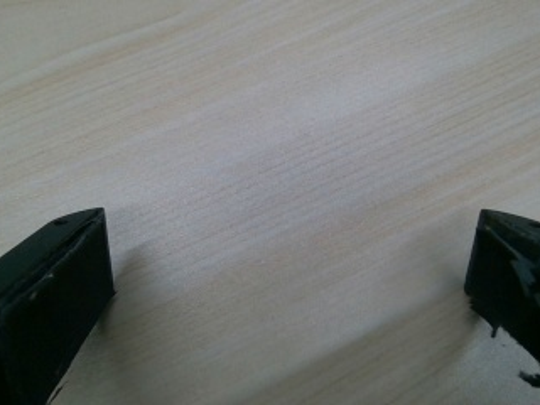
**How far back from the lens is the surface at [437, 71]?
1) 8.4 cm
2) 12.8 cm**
2)

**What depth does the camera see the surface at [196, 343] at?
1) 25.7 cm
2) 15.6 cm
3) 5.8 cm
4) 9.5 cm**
4)

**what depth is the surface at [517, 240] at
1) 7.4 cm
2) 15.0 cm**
1)

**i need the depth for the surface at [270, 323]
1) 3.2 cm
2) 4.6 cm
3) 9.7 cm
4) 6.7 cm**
3)

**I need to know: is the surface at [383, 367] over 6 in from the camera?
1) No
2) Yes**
1)

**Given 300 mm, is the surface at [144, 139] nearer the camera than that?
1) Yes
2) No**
1)

